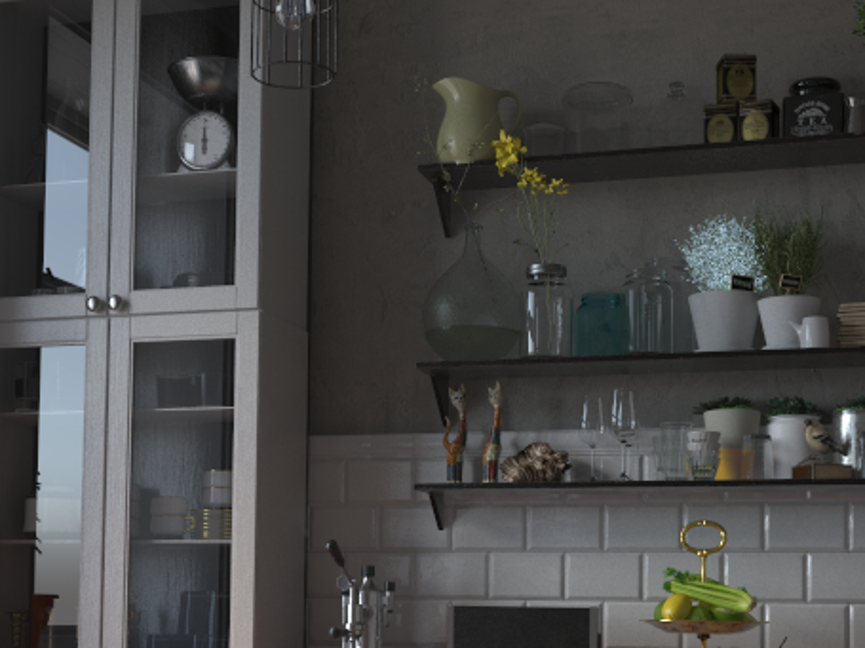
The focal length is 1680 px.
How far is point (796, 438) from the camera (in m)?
3.881
